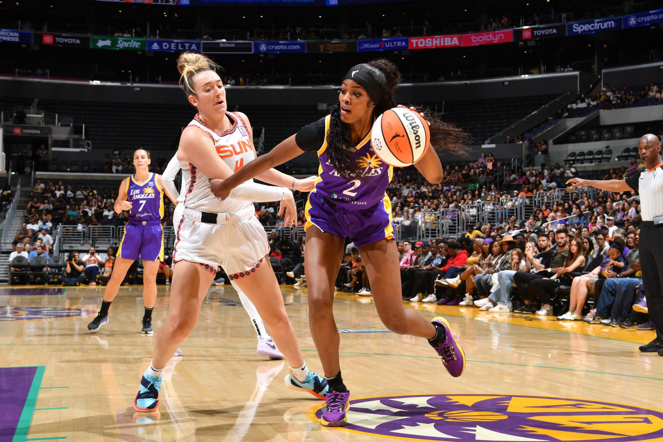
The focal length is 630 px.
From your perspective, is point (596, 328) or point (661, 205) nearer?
point (661, 205)

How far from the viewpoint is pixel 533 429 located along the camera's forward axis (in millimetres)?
3223

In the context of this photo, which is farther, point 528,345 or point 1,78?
point 1,78

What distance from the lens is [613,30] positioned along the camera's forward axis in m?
28.6

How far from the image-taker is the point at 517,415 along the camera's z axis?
3.54 metres

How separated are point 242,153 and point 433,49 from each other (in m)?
33.1

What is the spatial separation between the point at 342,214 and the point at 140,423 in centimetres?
161

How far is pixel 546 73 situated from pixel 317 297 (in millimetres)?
30830

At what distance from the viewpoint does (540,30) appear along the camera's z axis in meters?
30.2

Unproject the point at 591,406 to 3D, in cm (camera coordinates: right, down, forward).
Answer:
(157, 111, 379)

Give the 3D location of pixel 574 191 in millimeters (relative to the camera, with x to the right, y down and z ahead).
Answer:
(6967, -836, 18047)

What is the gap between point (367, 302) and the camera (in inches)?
500

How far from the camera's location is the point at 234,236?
12.6 ft

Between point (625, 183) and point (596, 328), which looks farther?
point (596, 328)

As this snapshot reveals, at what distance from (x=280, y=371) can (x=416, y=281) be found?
8256 mm

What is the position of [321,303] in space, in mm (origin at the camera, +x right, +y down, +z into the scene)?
(-55, 451, 3426)

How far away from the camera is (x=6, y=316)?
9.35 metres

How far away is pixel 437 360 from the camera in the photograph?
5.58 meters

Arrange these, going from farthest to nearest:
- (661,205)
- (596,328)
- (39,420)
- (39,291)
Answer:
(39,291) → (596,328) → (661,205) → (39,420)

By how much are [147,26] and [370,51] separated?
12395 millimetres

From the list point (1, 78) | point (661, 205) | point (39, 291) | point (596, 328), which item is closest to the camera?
point (661, 205)

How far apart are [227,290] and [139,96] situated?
811 inches

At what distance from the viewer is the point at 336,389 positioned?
3482 millimetres
